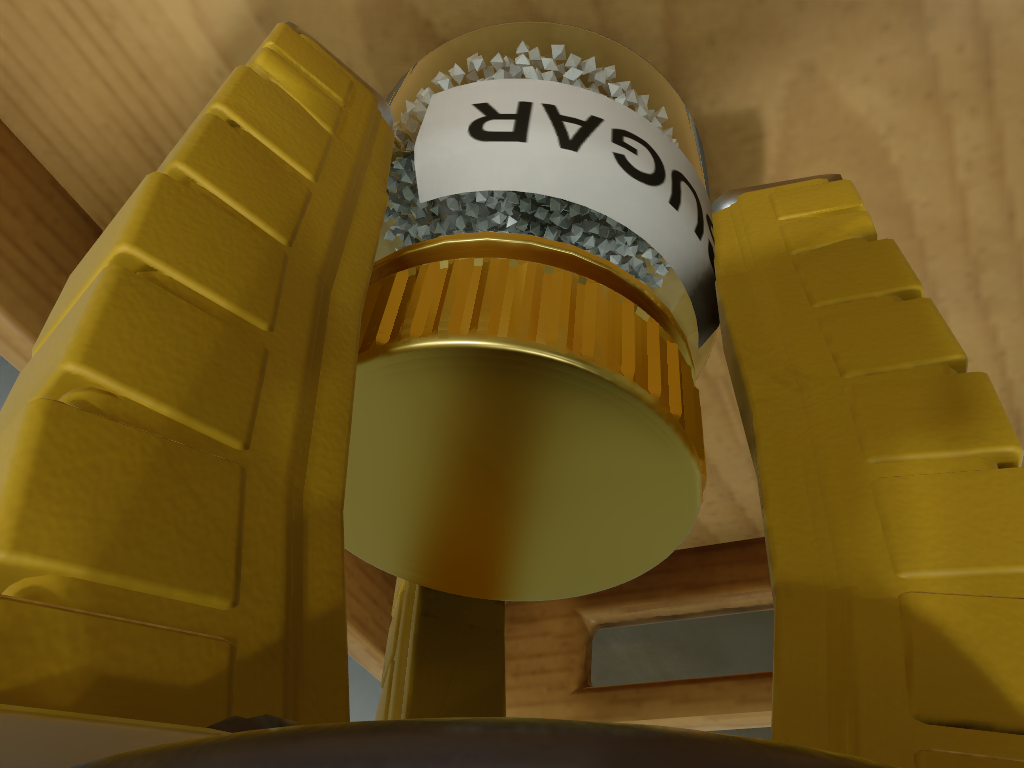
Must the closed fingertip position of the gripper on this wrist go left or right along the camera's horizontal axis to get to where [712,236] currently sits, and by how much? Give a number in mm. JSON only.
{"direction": "right", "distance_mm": 28}

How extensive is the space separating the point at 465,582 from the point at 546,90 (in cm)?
7.2

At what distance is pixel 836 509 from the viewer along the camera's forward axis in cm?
7.7

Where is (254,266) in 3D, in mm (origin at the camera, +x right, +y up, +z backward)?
(-23, 11, -73)

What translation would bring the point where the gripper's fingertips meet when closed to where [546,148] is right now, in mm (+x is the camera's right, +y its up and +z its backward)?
(3, 15, 30)

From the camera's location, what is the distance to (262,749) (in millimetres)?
33

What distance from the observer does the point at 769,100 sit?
0.148 metres

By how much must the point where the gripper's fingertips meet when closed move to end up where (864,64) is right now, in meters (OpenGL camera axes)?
(0.061, 0.040, -0.007)

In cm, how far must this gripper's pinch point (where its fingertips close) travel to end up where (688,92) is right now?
5.1

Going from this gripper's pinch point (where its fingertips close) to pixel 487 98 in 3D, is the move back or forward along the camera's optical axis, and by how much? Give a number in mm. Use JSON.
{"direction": "back", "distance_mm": 22}

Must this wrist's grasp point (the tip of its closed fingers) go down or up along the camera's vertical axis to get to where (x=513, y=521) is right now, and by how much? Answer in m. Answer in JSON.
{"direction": "down", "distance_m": 0.034}

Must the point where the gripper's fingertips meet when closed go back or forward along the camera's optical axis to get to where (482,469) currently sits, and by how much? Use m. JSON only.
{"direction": "back", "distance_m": 0.034}

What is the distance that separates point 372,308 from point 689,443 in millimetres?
41

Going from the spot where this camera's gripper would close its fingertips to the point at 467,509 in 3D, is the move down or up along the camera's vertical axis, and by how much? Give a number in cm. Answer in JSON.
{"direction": "down", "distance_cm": 3.2}

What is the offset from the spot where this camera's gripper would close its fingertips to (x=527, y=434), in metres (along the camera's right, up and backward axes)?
(0.001, -0.022, 0.040)

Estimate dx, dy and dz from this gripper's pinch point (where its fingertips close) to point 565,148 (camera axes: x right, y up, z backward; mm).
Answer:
(6, 15, 30)

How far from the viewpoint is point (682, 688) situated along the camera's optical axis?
223 mm

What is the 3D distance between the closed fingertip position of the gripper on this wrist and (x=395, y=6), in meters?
0.056

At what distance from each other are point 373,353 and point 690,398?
3.9cm

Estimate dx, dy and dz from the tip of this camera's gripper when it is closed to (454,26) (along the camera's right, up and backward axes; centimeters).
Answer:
(-1.1, 4.8, -1.0)
